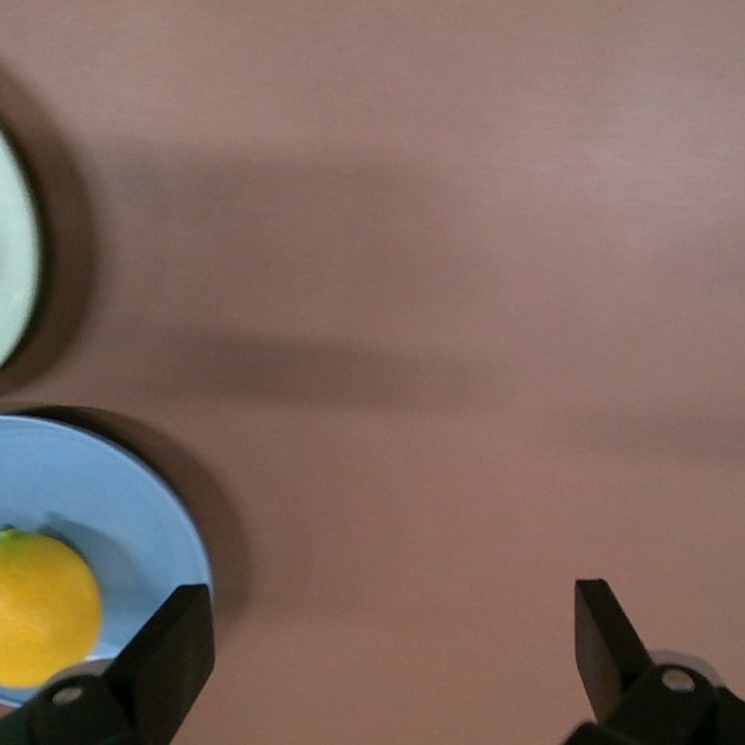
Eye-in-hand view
Depth aside, aligning with the lemon at (x=29, y=602) needs a move of 209 millimetres to the left and 89 millimetres down.
The fingertips would come level with the lemon at (x=29, y=602) after a forward move of 162 millimetres.
